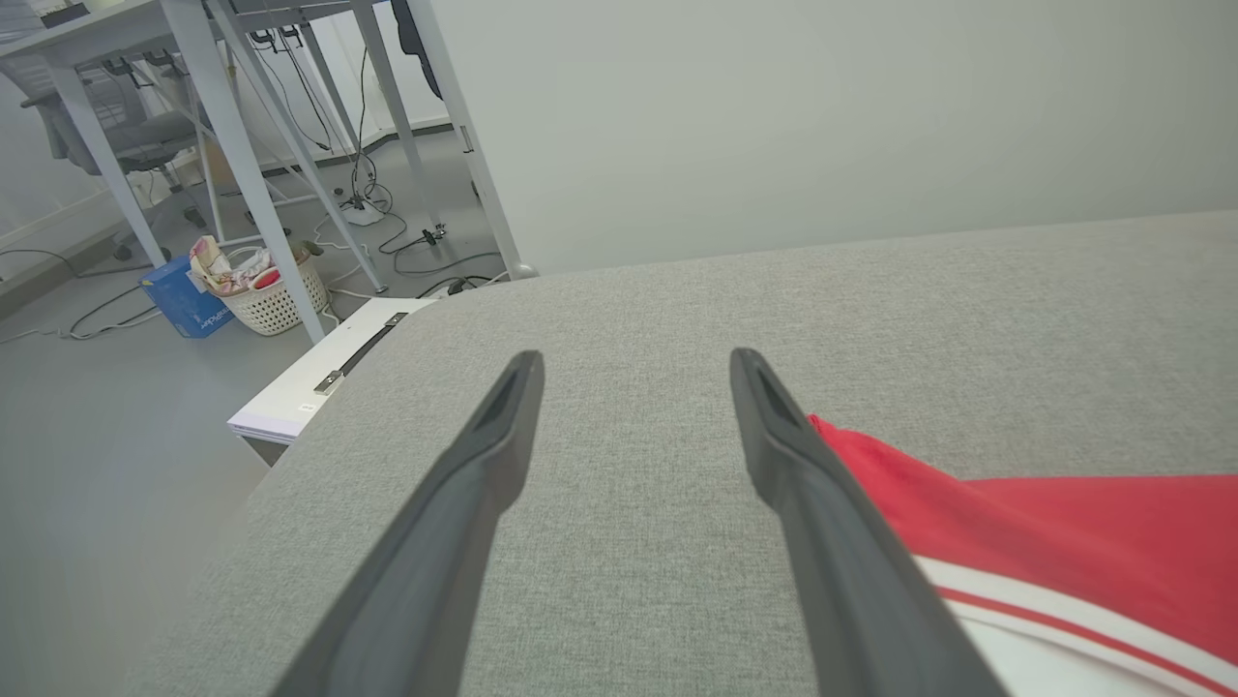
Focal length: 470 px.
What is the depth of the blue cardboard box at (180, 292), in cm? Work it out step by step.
Real size: about 23.2 cm
Endpoints: (161, 267), (212, 332)
Size in pixels = sqrt((212 - 161)^2 + (332 - 267)^2) = 83 px
Depth = focal length * real size / size in pixels = 470 * 23.2 / 83 = 131.4 cm
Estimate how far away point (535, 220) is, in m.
0.705
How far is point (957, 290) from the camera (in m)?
0.319
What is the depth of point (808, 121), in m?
0.538
